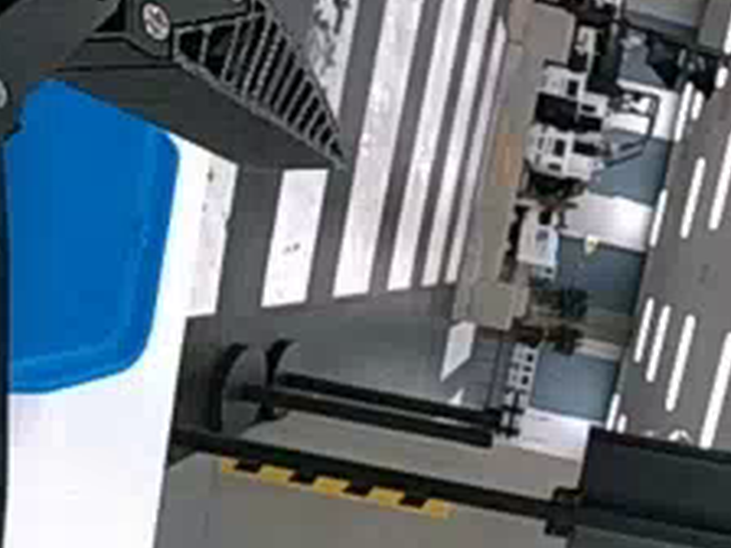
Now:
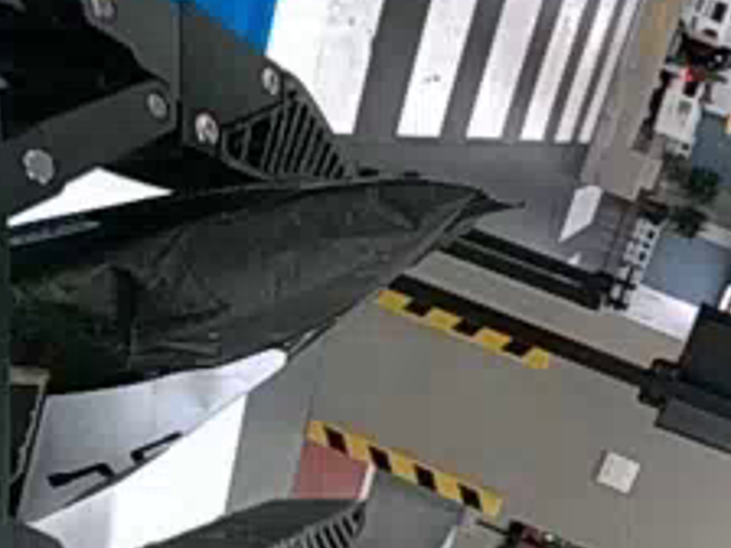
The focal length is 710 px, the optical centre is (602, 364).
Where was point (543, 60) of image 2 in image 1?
[400, 212]
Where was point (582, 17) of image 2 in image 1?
[432, 169]
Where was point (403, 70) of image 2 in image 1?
[261, 245]
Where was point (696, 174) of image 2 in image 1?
[564, 294]
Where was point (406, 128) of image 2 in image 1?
[270, 299]
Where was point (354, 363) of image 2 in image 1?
[239, 547]
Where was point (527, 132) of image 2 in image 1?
[393, 281]
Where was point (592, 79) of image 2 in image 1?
[450, 223]
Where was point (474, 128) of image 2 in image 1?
[340, 287]
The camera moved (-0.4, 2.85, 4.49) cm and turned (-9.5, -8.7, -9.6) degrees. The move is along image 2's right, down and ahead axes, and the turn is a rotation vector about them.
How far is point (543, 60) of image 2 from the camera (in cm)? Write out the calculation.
Same point in image 1: (400, 212)
Lens distortion: small
Corrected for the turn = (400, 212) rotated by (9.5, 8.7, 9.6) degrees = (543, 66)
Parallax in y = 66 - 60 = 6 px, too small to triangulate
Depth ≈ 366.9 cm
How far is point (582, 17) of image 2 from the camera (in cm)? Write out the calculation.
Same point in image 1: (432, 169)
Lens distortion: small
Corrected for the turn = (432, 169) rotated by (9.5, 8.7, 9.6) degrees = (581, 23)
Parallax in y = 23 - 17 = 6 px, too small to triangulate
Depth ≈ 410.9 cm
